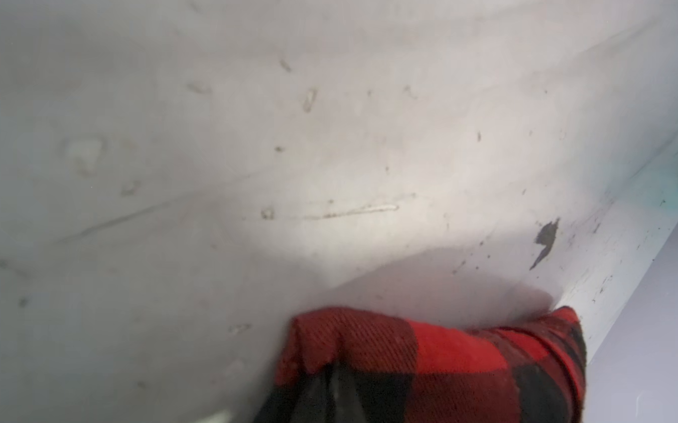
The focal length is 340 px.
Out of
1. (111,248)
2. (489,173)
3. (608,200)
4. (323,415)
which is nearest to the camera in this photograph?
(111,248)

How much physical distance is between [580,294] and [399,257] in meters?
0.287

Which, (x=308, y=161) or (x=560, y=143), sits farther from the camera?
(x=560, y=143)

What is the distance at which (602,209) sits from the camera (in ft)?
0.730

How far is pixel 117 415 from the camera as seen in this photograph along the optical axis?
6.6cm

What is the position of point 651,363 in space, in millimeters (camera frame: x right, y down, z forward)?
(537, 243, 612)

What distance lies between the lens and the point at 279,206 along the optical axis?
6.7cm

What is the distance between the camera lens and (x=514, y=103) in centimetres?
10.1

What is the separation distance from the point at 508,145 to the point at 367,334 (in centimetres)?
7.2

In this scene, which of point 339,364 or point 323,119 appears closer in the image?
point 323,119

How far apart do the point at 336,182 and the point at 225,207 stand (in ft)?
0.079

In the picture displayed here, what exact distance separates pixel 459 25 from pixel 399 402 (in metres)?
0.089

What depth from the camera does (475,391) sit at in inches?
4.13

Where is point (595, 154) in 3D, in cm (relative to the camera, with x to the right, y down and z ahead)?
(12.6, -2.7, 16.8)

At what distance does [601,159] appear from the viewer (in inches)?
7.00

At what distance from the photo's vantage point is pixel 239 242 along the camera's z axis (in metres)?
0.065

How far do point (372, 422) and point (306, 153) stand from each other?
6.8 centimetres

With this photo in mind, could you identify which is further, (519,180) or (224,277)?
(519,180)

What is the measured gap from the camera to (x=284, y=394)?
0.299ft

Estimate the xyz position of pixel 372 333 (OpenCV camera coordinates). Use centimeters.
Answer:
(0.9, 3.0, 9.2)

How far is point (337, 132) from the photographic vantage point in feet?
0.220

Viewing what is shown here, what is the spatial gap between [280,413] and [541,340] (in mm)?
126

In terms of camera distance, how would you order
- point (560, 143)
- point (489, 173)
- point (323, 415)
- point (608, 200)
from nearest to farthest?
point (323, 415) < point (489, 173) < point (560, 143) < point (608, 200)
